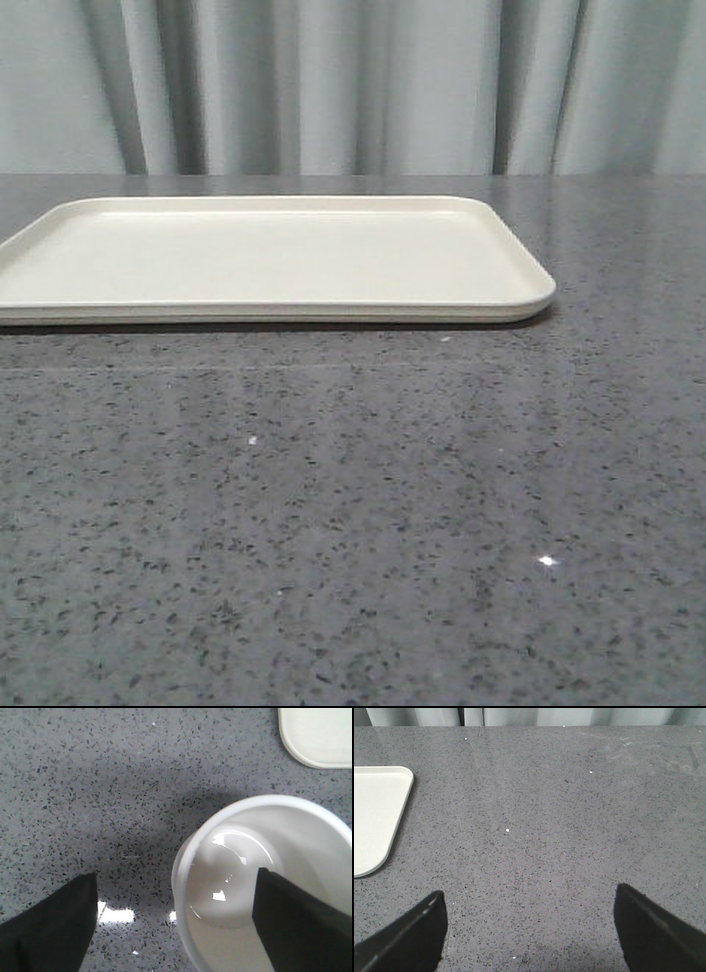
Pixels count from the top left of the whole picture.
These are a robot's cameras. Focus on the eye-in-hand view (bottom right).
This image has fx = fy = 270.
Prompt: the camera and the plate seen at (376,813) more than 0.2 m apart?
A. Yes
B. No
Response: A

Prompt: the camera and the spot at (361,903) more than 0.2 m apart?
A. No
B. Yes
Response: B

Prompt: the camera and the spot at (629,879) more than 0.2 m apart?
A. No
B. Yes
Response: B

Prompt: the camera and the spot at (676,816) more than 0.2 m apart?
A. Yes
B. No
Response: A

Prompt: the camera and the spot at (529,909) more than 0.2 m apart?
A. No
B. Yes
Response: B

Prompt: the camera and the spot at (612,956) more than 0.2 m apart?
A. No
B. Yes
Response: B

